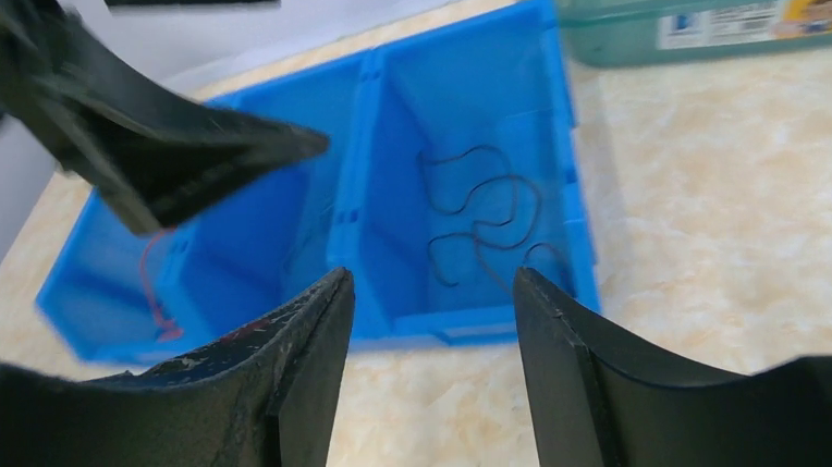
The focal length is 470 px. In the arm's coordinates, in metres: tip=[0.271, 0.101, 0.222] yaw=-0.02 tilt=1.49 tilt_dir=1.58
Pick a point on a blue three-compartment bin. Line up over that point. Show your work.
Blue three-compartment bin: at (436, 200)
Going straight down, the gripper lands at: (556, 412)
Gap right in the picture ≈ -0.084 m
Gap up in the picture ≈ 0.187 m
Picture right, in the arm's axes = (cos(yaw), sin(yaw)) = (cos(-0.02), sin(-0.02)) = (1.000, -0.020)
Picture up, in the arm's axes = (-sin(yaw), cos(yaw)) = (0.020, 1.000)
Move = gap right × picture right + gap up × picture up = -0.084 × (1.000, -0.020) + 0.187 × (0.020, 1.000) = (-0.080, 0.189) m
Goal = tip + move = (0.271, 0.101) + (-0.080, 0.189) = (0.191, 0.290) m
Length of the move = √((-0.080)² + 0.189²) = 0.205 m
Already lined up (within 0.02 m)? 0.205 ≥ 0.02, so no
